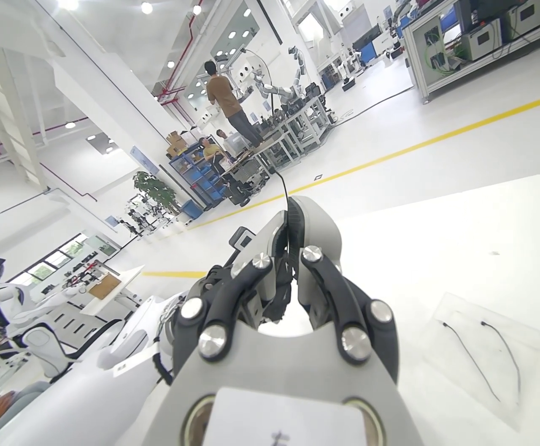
What is the depth value of the surface at (112, 225)? Tell me briefly.
Answer:
About 5.80m.
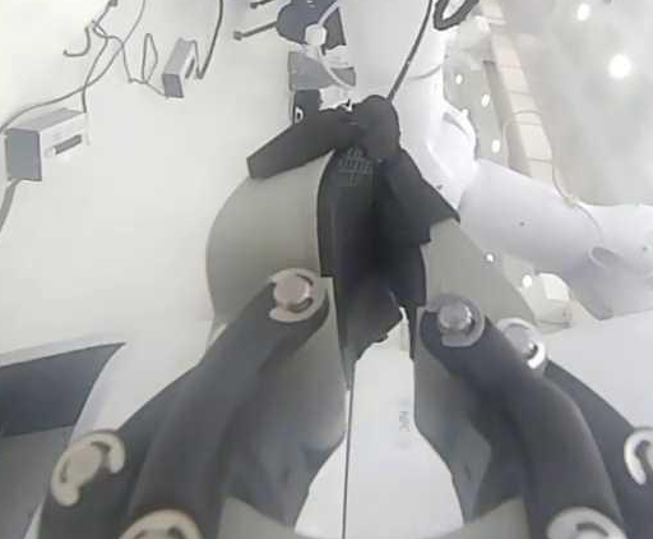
What is the depth value of the surface at (459, 341)? Tell me briefly.
Answer:
About 0.09m.
